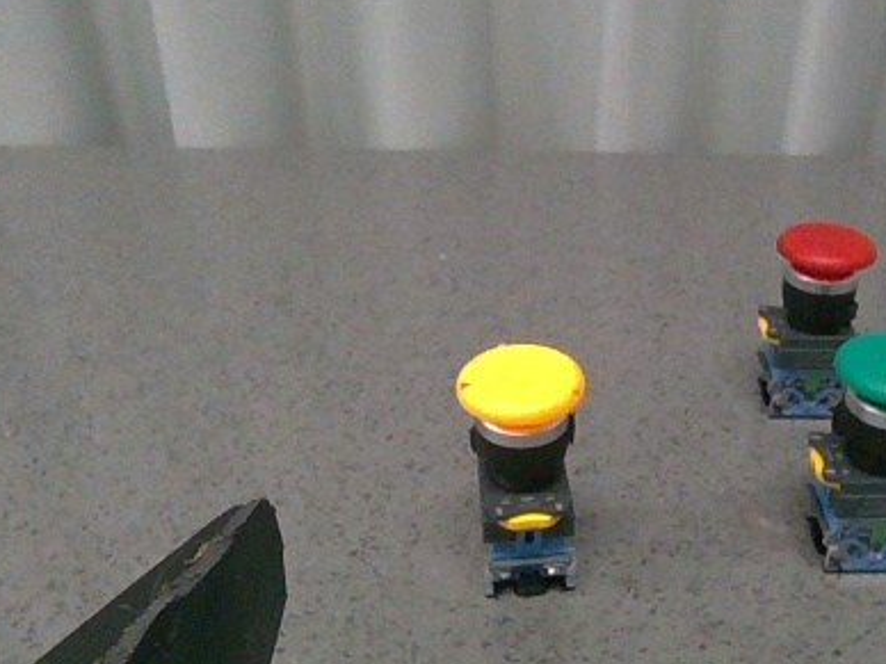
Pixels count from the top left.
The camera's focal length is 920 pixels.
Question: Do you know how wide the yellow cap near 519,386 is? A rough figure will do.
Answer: roughly 4 cm

